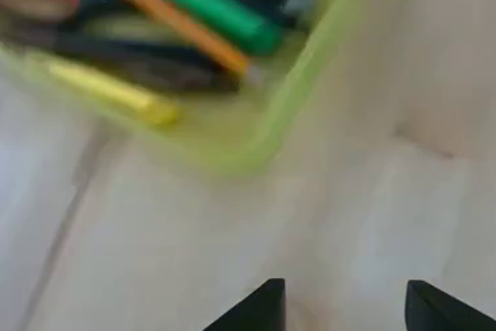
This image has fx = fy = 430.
[request] On which side of the orange pencil at (195, 33), left or right as the camera sees it, should a brace go so it doesn't tip when the gripper pushes it sideways?
[reply] left
[request] Suppose something hits the yellow pencil at (112, 90) on the side opposite the orange pencil at (195, 33). Does the yellow pencil at (112, 90) move right or left in the image?
[reply] right
[request] Were the photo reflected across its horizontal midline, where would the yellow pencil at (112, 90) end up, left or right?
[reply] left
